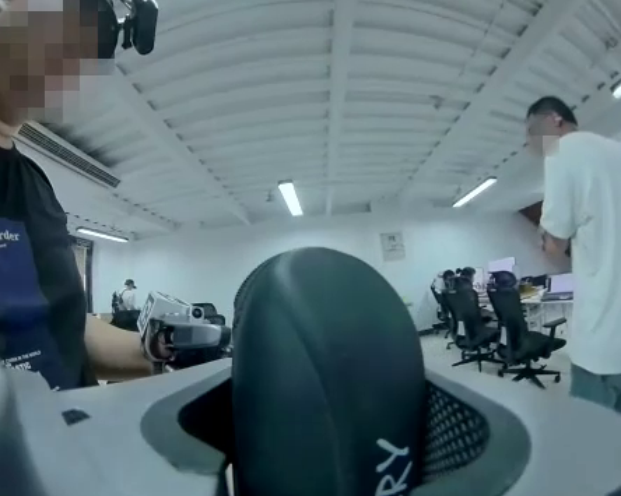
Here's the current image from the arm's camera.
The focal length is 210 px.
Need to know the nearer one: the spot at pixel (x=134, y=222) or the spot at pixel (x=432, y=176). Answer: spot at pixel (x=432, y=176)
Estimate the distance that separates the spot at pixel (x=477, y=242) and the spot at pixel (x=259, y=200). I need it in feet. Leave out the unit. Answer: 15.6
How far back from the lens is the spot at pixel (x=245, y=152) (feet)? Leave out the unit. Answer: 8.3
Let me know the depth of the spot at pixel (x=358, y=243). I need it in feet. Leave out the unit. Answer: 13.7
